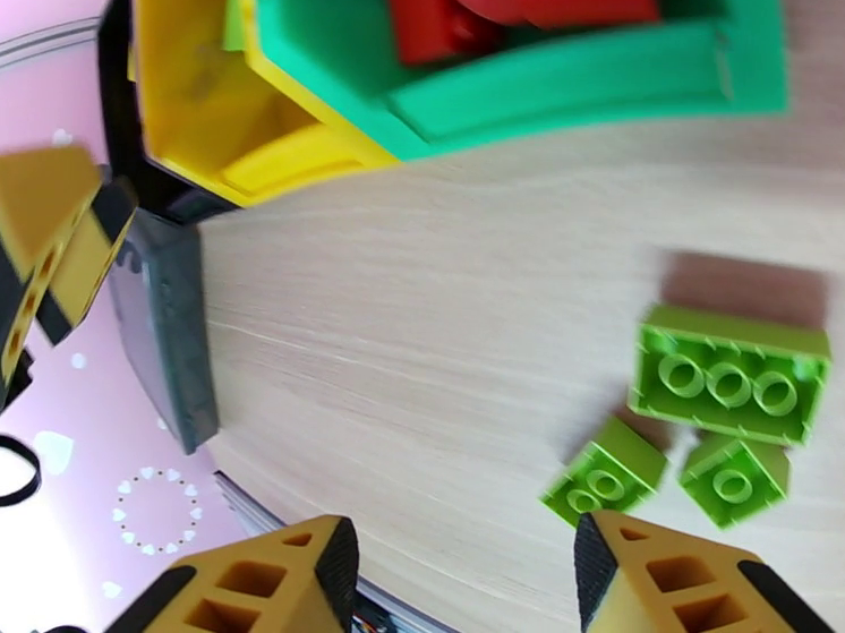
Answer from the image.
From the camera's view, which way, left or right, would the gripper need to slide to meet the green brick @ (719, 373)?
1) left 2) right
2
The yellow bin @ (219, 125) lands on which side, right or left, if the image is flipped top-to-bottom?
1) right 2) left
2
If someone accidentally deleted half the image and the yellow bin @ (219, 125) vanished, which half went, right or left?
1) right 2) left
2
